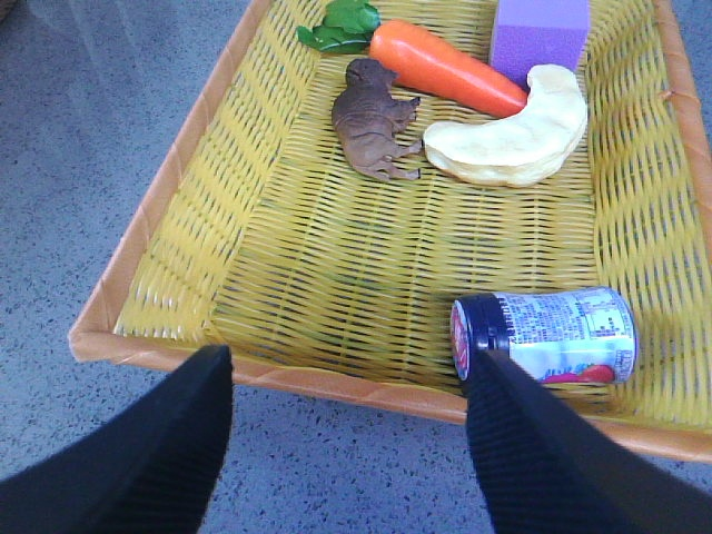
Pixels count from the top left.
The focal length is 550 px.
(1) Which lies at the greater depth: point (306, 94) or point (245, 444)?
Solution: point (306, 94)
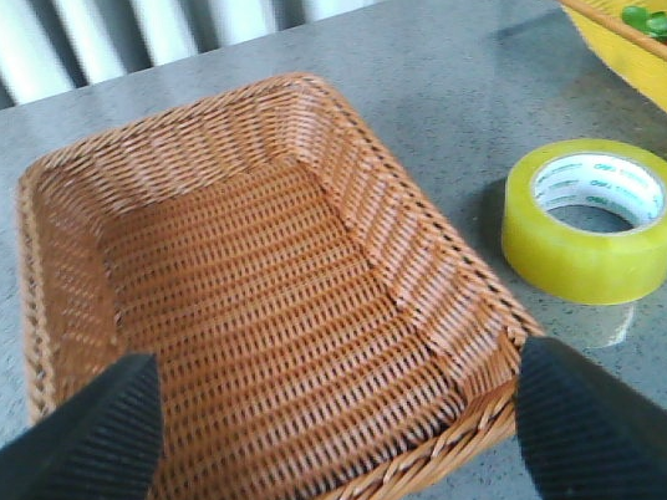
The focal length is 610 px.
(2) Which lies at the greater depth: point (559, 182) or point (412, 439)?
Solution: point (559, 182)
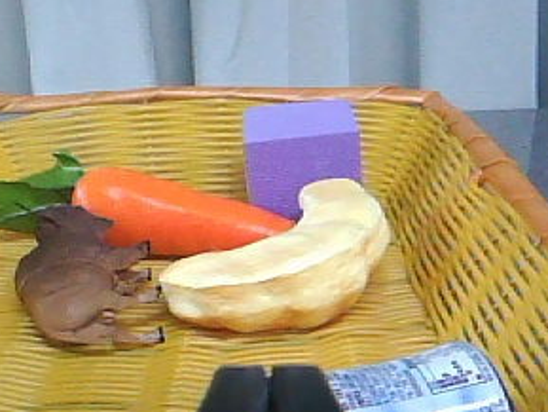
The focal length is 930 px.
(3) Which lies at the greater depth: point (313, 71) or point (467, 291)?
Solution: point (313, 71)
